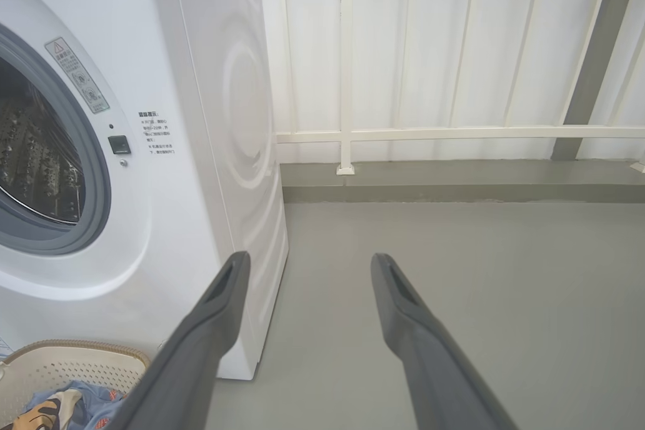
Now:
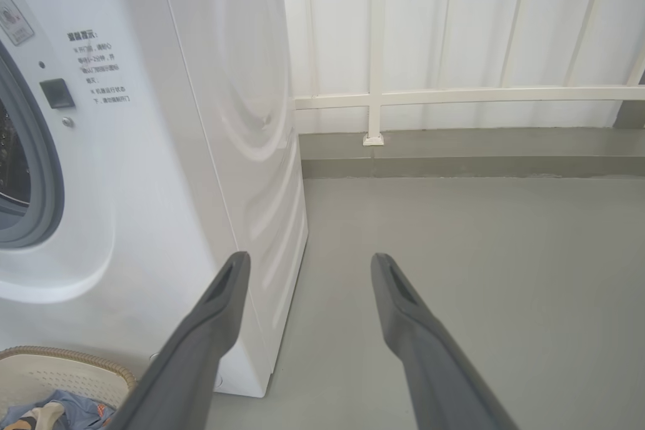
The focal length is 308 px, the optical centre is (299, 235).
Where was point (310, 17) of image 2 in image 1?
[290, 67]
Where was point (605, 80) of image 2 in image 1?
[536, 122]
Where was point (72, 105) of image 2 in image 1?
[128, 152]
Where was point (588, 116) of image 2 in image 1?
[527, 150]
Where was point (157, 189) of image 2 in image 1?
[185, 208]
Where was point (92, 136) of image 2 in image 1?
[142, 173]
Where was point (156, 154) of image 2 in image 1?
[187, 185]
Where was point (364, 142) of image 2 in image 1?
[337, 171]
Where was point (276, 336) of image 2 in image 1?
[262, 331]
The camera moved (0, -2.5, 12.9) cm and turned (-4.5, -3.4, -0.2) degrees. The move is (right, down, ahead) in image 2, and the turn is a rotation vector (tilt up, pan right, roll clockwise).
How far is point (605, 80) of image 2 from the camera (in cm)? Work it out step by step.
Same point in image 1: (536, 122)
Lens distortion: too large to triangulate
Depth ≈ 90.4 cm
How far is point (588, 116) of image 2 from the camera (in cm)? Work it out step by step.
Same point in image 1: (527, 150)
Lens distortion: too large to triangulate
Depth ≈ 106.5 cm
